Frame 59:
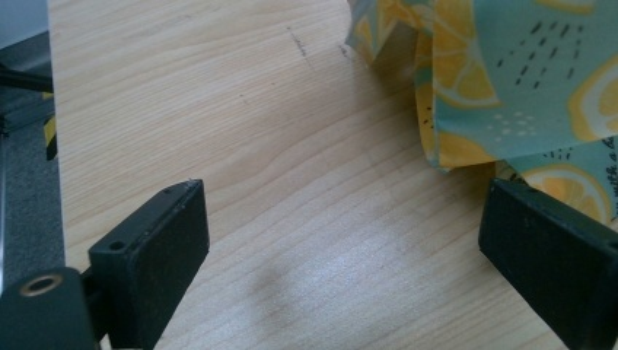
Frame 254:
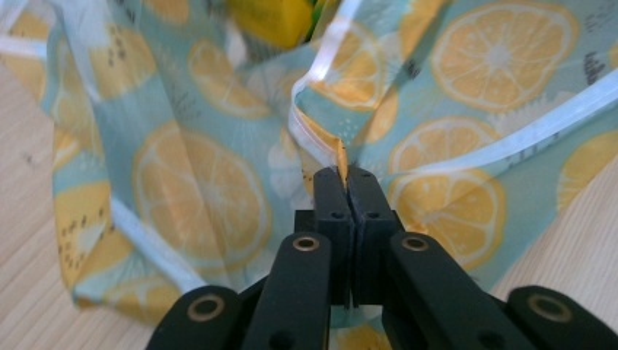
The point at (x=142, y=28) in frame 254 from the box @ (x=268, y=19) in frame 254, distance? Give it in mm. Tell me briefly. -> I'd say 63 millimeters.
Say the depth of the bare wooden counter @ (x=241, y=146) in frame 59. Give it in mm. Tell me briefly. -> Maybe 164 millimeters.
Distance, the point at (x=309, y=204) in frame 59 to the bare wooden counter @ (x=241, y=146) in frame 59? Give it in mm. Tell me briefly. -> Around 49 millimeters, point to point.
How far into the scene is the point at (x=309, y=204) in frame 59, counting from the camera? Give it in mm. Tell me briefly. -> Estimated at 144 millimeters.
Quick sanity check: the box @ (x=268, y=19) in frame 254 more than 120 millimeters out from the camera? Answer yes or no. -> yes
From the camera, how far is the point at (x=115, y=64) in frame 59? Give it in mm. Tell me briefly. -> I'd estimate 207 millimeters.
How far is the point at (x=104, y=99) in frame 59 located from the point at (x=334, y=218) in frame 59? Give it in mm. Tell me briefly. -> Estimated: 161 millimeters.
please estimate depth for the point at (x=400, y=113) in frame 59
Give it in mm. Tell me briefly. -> Maybe 160 millimeters.
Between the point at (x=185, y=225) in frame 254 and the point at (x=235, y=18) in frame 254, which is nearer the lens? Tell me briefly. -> The point at (x=185, y=225) in frame 254 is nearer.
